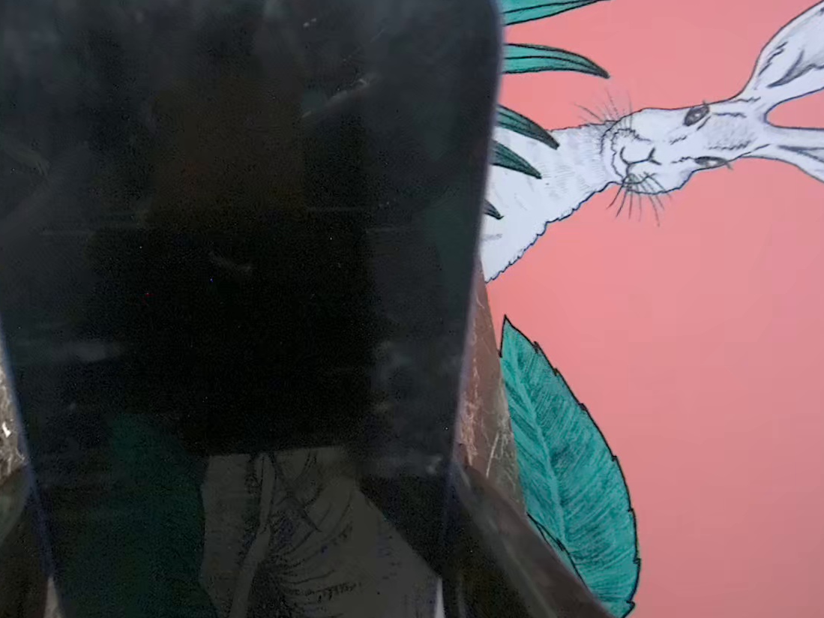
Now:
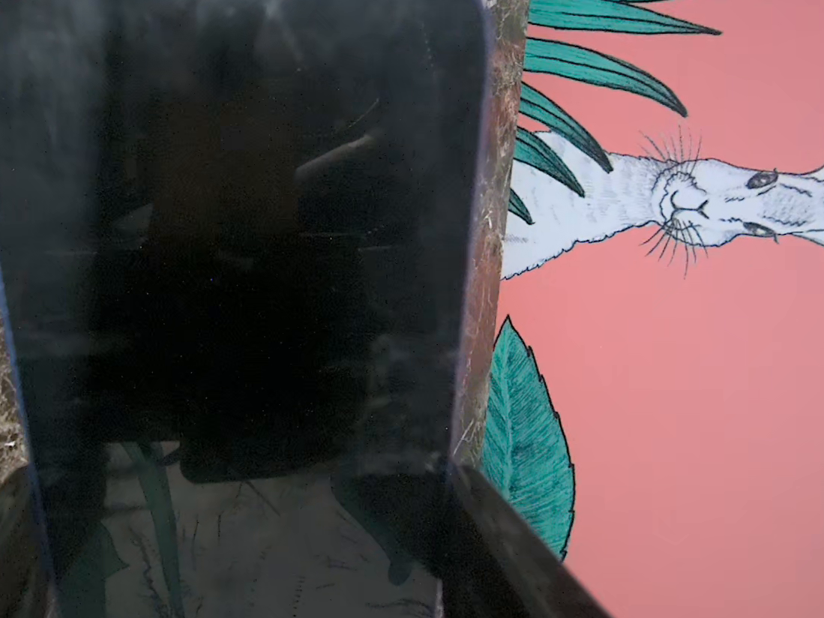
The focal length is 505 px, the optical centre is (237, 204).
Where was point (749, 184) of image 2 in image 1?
[686, 121]
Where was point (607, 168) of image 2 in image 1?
[554, 145]
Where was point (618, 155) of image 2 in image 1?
[560, 130]
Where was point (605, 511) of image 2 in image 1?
[663, 499]
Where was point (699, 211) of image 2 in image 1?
[650, 160]
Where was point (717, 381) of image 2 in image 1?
[724, 323]
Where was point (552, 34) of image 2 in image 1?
hidden
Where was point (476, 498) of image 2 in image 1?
on the gripper
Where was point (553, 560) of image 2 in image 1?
on the gripper
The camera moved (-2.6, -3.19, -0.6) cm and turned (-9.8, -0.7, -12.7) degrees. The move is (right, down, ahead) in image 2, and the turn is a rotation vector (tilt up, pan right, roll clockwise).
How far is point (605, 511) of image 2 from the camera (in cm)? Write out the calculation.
Same point in image 1: (663, 499)
Lens distortion: small, but non-square pixels can throw off triangulation
Depth by eye ≈ 43.3 cm
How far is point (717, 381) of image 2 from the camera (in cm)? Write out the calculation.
Same point in image 1: (724, 323)
Lens distortion: small, but non-square pixels can throw off triangulation
Depth by eye ≈ 38.6 cm
